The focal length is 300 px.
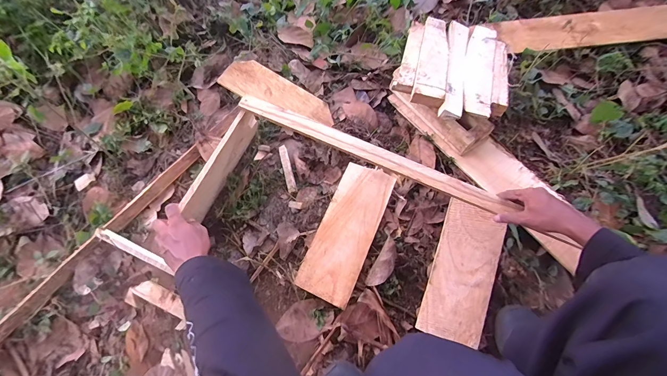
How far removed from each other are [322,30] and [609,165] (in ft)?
2.729

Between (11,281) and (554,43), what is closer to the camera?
(11,281)

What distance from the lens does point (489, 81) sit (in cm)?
69.5

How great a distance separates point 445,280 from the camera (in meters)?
0.612

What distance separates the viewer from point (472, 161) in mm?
700

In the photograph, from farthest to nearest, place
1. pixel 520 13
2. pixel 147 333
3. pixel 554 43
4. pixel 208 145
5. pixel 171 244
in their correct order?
pixel 520 13, pixel 554 43, pixel 208 145, pixel 147 333, pixel 171 244

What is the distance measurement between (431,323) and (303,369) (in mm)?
265

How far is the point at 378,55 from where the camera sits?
80.7 cm

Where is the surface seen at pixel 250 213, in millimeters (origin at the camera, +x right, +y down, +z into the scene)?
(-184, 57, 667)

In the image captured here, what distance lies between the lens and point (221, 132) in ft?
2.423

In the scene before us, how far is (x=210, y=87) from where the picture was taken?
0.800 meters

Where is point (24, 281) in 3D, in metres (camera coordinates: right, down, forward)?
(-0.644, 0.194, 0.623)

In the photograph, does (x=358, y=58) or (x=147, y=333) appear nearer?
(x=147, y=333)

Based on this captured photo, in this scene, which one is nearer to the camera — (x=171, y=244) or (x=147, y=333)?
(x=171, y=244)

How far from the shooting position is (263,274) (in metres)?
0.641

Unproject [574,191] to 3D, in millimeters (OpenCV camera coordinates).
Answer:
(547, 8, 680)

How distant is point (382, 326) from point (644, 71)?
986mm

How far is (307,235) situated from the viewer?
2.184ft

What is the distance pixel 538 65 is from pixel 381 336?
80.2cm

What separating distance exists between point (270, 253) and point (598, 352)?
0.531m

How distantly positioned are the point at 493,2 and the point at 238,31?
0.755 meters

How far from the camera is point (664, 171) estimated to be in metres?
0.702

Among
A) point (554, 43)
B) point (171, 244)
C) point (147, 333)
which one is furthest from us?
point (554, 43)
